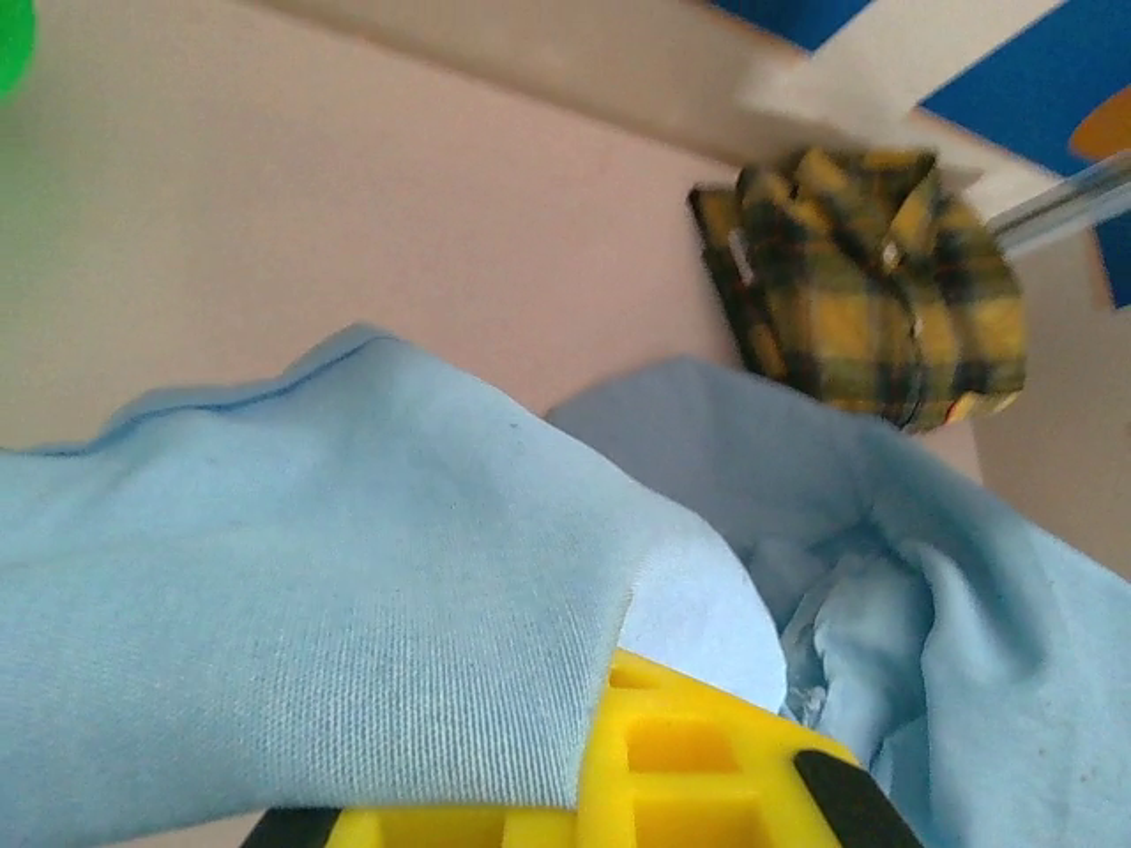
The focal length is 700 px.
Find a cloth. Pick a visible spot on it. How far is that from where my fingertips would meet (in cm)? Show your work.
Where the fingertips would meet: at (578, 681), depth ≈ 9.4 cm
Cloth: at (870, 292), depth ≈ 58.4 cm
Ahead = object depth - fingertip depth = 58.4 - 9.4 = 49.0 cm
Right of the fingertips ≈ 25.5 cm
Down from the fingertips ≈ -14.5 cm
Straight-line distance = √(ahead² + right² + down²) = √(49.0² + 25.5² + (-14.5)²) = 57.1 cm
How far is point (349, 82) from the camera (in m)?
0.476
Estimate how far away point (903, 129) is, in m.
0.626
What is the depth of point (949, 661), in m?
0.334
